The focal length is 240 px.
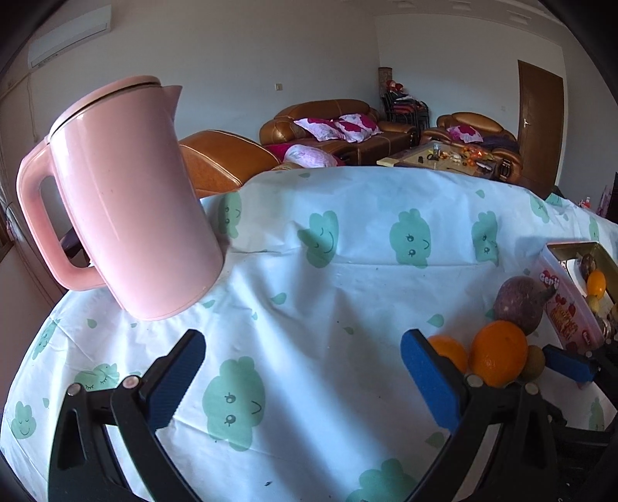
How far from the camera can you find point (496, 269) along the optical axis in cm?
18.0

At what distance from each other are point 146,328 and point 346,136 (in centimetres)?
247.6

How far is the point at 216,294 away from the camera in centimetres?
21.6

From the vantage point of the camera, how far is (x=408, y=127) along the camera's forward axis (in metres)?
2.766

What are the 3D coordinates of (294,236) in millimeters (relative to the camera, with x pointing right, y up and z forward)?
(-8, 28, 238)

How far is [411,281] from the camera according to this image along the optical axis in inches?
7.66

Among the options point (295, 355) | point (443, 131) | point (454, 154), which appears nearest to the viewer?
point (295, 355)

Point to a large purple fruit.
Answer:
(519, 305)

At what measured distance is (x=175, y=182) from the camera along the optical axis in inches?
7.05

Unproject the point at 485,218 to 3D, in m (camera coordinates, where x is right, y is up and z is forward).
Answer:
(0.199, 0.050, 0.196)

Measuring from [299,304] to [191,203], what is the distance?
140mm

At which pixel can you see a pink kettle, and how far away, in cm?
[127, 204], 14.7 cm

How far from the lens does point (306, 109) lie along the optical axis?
2.253 metres

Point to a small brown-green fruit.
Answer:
[533,362]

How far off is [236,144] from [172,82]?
1371 millimetres

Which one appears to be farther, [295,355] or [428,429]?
[295,355]

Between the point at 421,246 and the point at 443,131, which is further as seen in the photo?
the point at 443,131

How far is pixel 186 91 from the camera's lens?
4.940 ft

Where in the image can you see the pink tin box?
[564,309]

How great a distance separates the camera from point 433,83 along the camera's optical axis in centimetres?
263.5

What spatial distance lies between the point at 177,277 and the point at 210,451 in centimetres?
15.0
